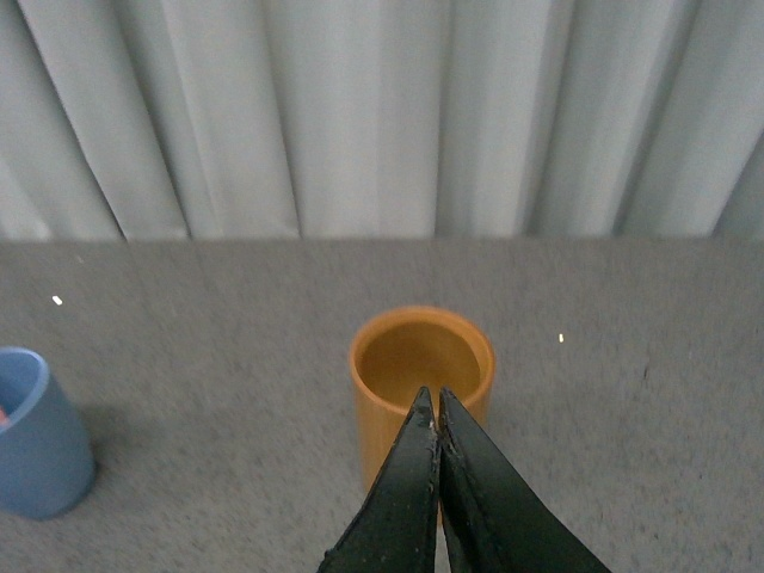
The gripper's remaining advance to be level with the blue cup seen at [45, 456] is 0.127 m.
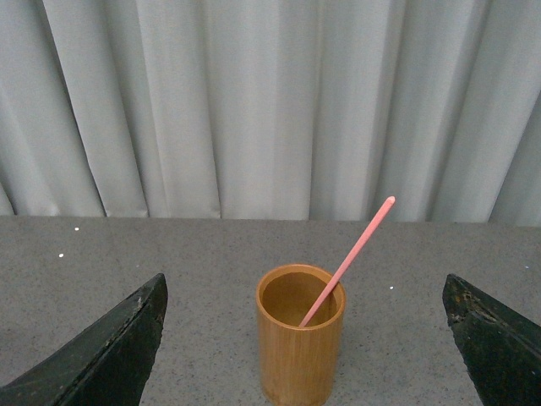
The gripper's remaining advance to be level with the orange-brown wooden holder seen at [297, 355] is 0.114 m.
